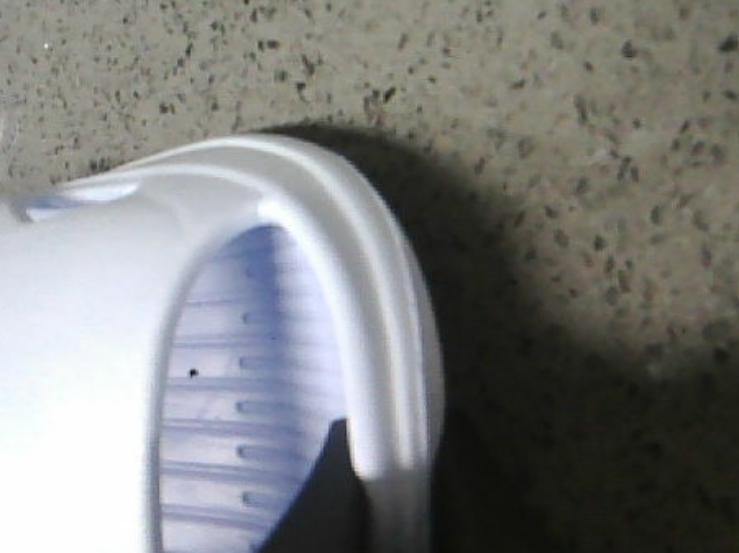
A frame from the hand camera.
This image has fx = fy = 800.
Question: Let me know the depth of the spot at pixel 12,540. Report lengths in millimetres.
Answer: Roughly 134 mm.

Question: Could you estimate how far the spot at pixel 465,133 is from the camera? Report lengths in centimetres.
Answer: About 13.6 cm.

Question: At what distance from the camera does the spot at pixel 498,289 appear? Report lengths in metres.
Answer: Maybe 0.132 m.

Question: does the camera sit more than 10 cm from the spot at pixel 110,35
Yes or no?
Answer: Yes.

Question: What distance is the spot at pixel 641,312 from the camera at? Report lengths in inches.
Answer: Estimated at 4.6 in.

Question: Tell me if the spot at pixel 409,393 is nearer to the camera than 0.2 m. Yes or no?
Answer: Yes.

